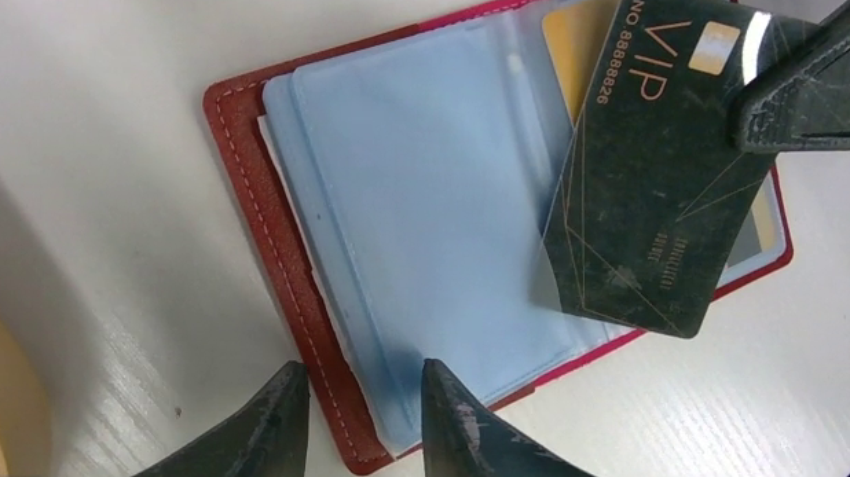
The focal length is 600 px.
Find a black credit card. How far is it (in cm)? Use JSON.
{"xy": [659, 180], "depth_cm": 15.6}
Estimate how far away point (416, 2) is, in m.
0.15
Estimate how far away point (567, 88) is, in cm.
15.5
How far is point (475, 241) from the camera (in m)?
0.15
